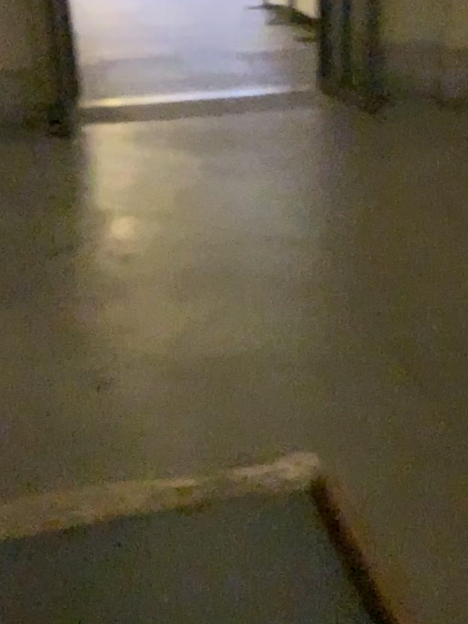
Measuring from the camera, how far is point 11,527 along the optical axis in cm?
213

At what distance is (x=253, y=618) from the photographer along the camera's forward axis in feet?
5.87

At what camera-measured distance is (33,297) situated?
10.9 ft

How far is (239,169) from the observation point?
461 centimetres

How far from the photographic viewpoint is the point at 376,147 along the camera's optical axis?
4.90 m

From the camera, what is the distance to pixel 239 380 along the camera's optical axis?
2.75 meters

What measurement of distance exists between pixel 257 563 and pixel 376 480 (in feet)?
1.42

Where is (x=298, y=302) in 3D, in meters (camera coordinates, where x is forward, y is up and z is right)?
(3.21, 0.03, 0.21)

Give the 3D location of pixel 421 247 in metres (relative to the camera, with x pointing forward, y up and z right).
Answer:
(3.60, 0.24, 0.70)

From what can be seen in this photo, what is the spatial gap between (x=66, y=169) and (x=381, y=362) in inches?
95.7

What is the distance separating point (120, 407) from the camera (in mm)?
2634

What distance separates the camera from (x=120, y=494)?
7.25ft

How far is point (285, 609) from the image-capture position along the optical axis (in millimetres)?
1806

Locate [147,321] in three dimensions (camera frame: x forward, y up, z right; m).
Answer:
(3.12, -0.03, -0.27)
